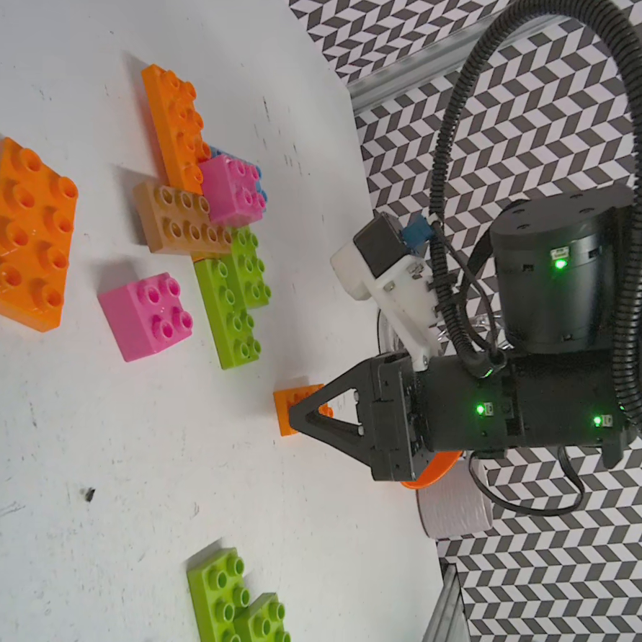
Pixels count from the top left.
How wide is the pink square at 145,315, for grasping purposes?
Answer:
35 mm
